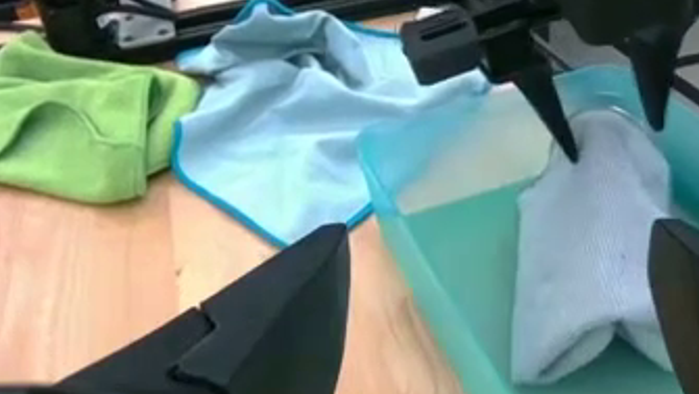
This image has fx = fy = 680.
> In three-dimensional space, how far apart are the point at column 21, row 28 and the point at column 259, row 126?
roughly 367 millimetres
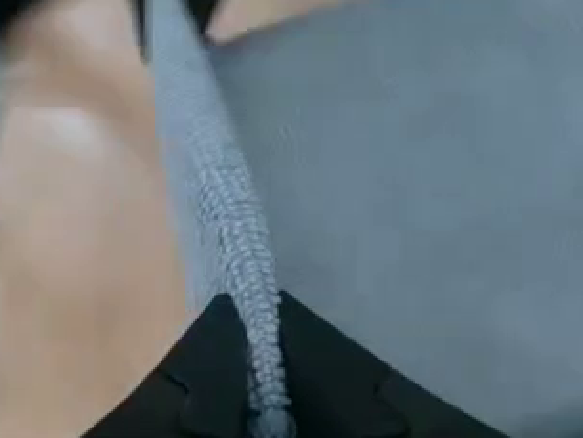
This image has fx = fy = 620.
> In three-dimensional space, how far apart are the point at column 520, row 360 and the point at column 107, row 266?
roughly 157 millimetres
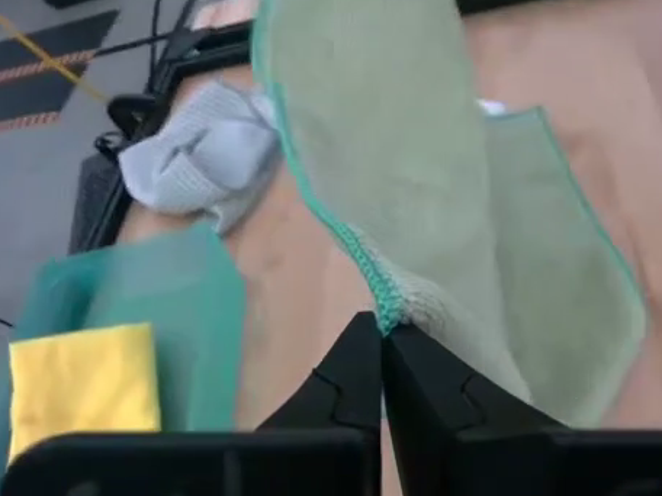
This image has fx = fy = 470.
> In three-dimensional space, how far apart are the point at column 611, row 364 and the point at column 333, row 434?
roughly 325 millimetres
